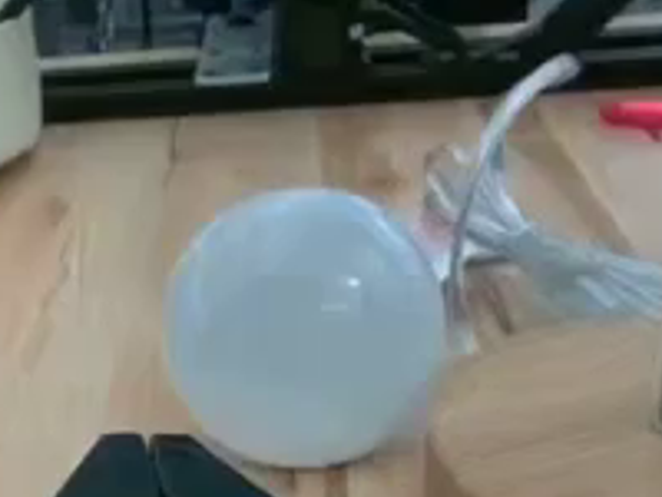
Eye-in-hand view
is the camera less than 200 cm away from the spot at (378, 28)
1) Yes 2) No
1) Yes
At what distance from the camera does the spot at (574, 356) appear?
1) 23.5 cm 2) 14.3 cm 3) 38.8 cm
3) 38.8 cm
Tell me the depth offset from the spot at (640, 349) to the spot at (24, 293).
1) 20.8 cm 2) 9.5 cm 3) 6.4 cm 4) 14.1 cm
2) 9.5 cm
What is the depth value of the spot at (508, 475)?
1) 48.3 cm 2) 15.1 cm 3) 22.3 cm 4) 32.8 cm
4) 32.8 cm
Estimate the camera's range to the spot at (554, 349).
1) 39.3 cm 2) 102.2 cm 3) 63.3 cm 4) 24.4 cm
1) 39.3 cm
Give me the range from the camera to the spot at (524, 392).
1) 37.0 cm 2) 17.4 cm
1) 37.0 cm
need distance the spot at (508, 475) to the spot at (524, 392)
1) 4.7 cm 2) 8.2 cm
1) 4.7 cm
